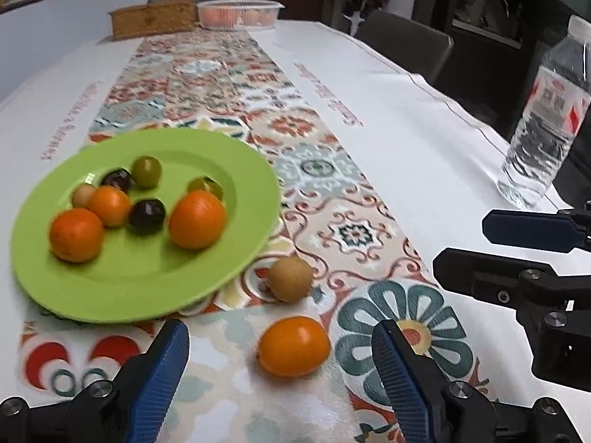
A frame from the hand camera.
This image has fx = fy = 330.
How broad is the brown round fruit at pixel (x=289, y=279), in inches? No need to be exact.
1 in.

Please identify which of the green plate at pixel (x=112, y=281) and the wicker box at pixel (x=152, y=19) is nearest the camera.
The green plate.

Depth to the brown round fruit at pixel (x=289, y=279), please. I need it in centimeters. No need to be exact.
19 cm.

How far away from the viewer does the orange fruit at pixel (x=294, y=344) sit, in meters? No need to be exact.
0.16 m.

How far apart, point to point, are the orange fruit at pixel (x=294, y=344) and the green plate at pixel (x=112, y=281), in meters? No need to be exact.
0.12 m.

